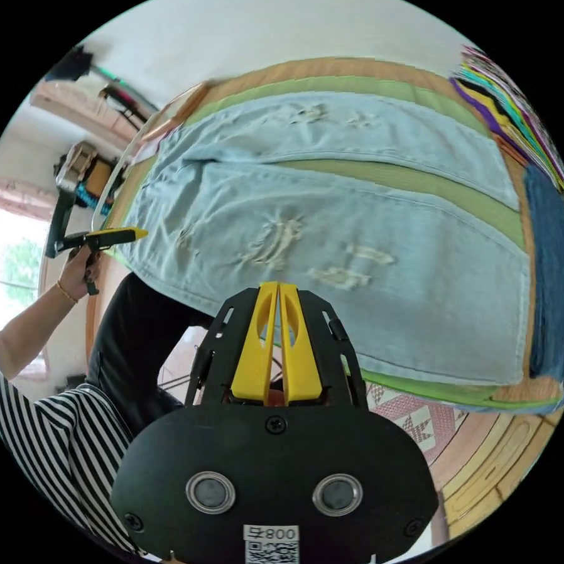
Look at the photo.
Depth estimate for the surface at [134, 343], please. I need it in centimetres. About 38.5 centimetres.
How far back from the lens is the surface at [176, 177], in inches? About 17.0 inches.
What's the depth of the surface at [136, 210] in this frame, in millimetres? About 515 millimetres.
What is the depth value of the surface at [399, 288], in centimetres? About 21.5 centimetres.
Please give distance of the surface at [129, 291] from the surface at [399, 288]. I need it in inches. About 26.9 inches.
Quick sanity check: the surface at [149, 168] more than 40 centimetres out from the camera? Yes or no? Yes.
